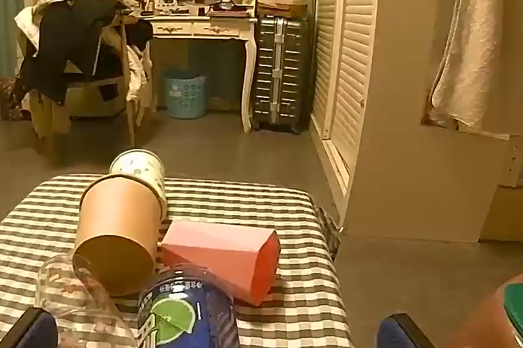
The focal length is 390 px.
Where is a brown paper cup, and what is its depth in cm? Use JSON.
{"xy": [120, 209], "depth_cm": 32.8}
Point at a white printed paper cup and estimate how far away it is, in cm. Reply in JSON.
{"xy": [141, 164], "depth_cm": 44.1}
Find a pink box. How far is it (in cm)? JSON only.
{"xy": [238, 254], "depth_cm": 30.5}
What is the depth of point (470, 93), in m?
0.988
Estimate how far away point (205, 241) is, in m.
0.326
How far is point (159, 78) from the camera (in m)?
2.563
